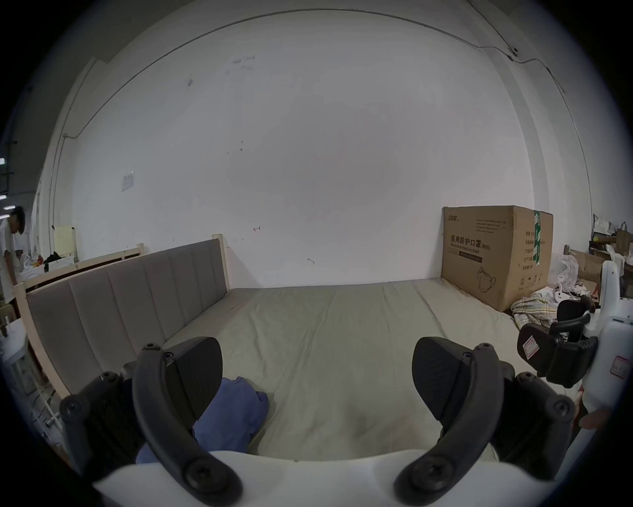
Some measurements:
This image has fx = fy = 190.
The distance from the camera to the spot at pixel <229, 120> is 101 cm.
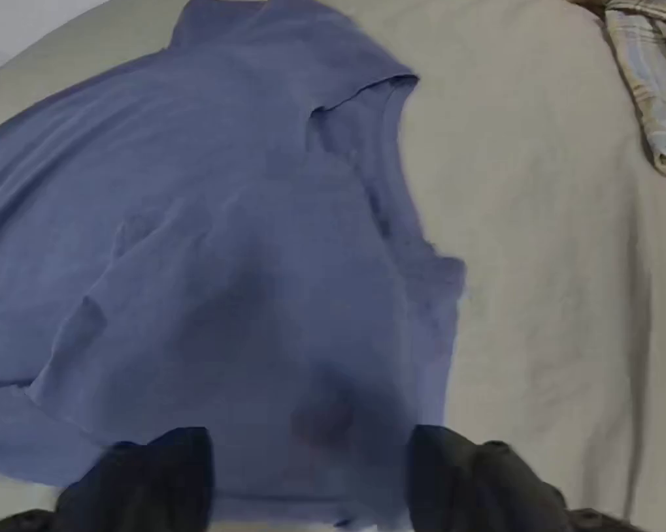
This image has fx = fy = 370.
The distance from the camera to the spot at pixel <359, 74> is 29 cm.
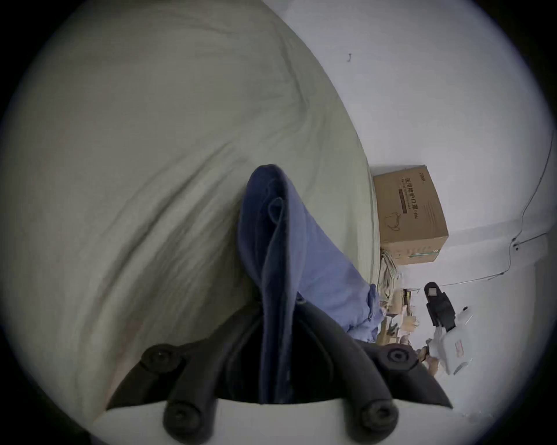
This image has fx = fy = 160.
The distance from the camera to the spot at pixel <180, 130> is 8 cm.
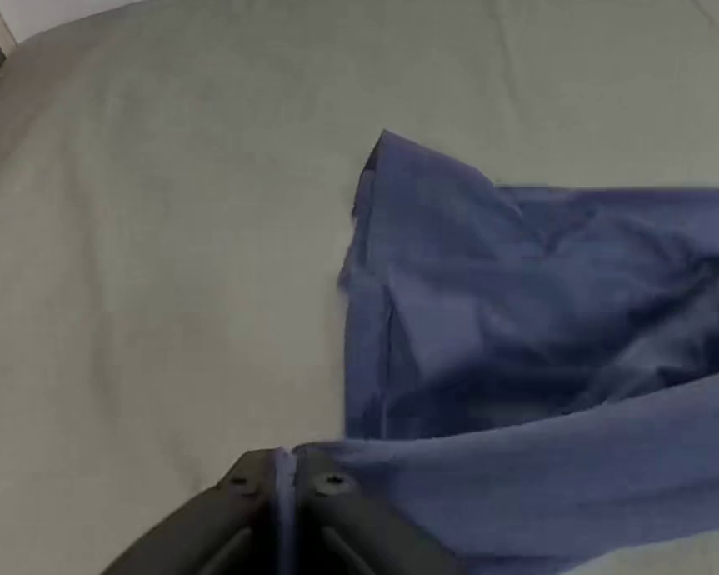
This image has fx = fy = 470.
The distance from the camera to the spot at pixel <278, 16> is 46 cm.
